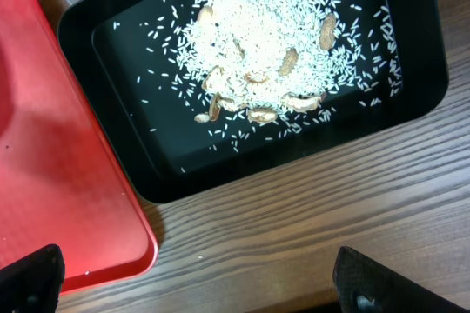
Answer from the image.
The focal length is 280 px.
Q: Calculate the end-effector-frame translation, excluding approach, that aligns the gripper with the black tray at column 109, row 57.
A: 8.7 cm left, 4.5 cm up
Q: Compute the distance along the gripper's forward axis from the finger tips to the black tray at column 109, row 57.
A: 21.1 cm
